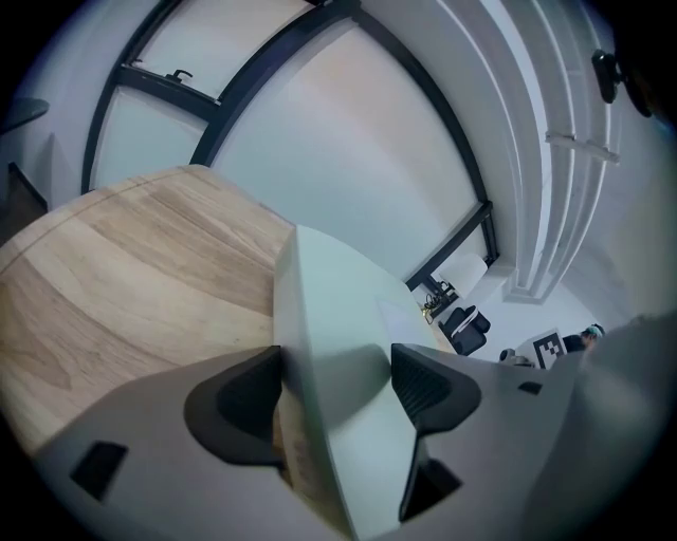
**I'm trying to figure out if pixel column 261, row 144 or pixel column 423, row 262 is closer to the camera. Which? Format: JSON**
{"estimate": "pixel column 261, row 144"}

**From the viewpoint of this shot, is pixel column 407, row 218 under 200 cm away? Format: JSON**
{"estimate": true}

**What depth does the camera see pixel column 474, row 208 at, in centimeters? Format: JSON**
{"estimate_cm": 104.4}

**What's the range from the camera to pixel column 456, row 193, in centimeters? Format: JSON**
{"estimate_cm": 94.0}

